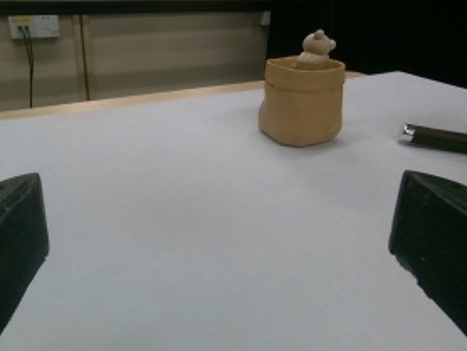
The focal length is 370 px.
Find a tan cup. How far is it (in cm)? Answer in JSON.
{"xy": [301, 108], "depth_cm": 34.7}
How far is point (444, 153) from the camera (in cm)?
36.3
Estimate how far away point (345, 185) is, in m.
0.304
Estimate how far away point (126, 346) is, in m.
0.171
